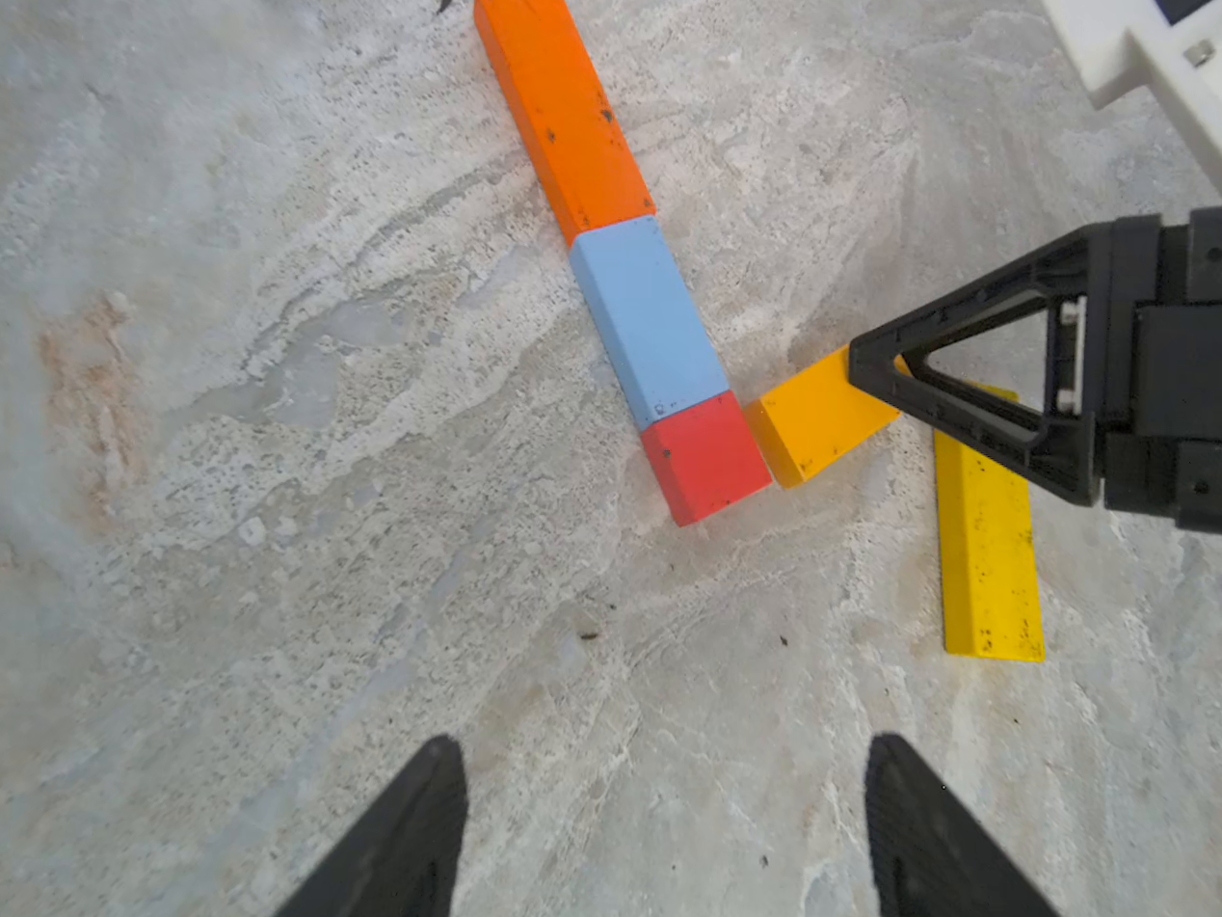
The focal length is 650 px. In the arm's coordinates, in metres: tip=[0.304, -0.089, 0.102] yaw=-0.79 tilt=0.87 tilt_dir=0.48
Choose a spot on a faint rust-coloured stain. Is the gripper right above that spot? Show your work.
Faint rust-coloured stain: at (89, 393)
Going straight down, the gripper lands at: (558, 706)
Gap right in the picture ≈ -0.121 m
Gap up in the picture ≈ 0.069 m
Picture right, in the arm's axes = (cos(yaw), sin(yaw)) = (cos(-0.79), sin(-0.79)) = (0.704, -0.710)
Picture up, in the arm's axes = (-sin(yaw), cos(yaw)) = (0.710, 0.704)
Move = gap right × picture right + gap up × picture up = -0.121 × (0.704, -0.710) + 0.069 × (0.710, 0.704) = (-0.036, 0.134) m
Goal = tip + move = (0.304, -0.089) + (-0.036, 0.134) = (0.268, 0.045) m
Length of the move = √((-0.036)² + 0.134²) = 0.139 m
Lined up (within 0.02 m)? 0.139 ≥ 0.02, so no
